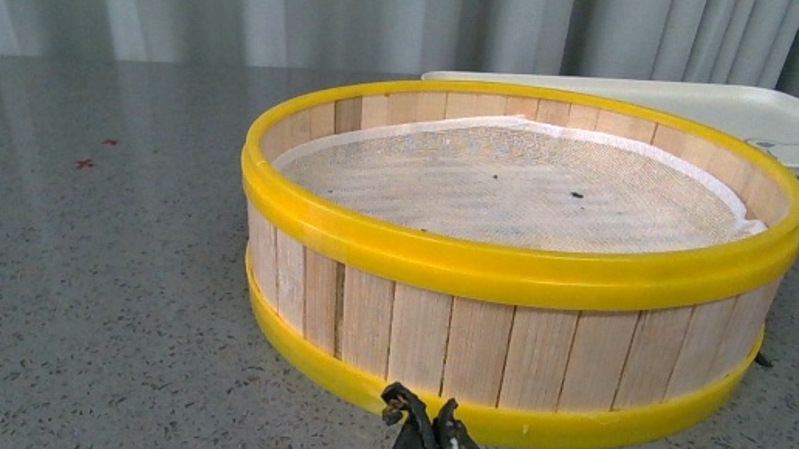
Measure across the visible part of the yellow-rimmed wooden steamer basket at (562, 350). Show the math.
Actual size: about 17.4 cm
Opposite edges: (249, 234), (772, 296)
Size in pixels = sqrt((772 - 249)^2 + (296 - 234)^2) = 527 px
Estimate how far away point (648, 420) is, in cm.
19.3
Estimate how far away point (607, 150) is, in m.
0.33
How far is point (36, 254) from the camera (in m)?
0.29
